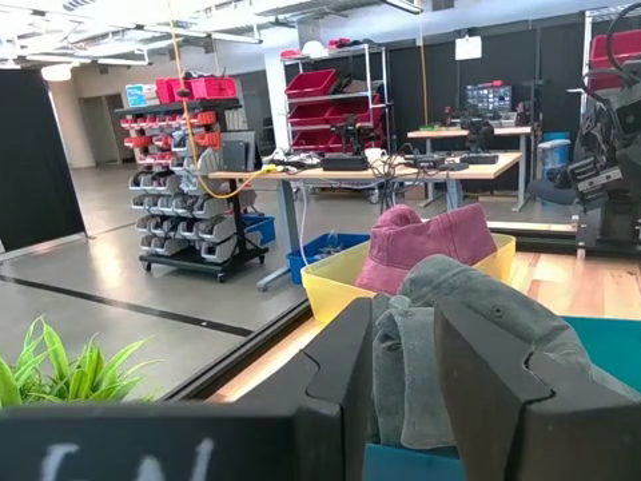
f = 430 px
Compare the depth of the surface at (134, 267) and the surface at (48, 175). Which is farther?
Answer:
The surface at (48, 175).
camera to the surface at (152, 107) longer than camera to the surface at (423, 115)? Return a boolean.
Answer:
False
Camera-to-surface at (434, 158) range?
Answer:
244 centimeters.
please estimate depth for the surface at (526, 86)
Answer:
427 centimeters.
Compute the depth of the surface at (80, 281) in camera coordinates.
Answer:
369 centimeters.
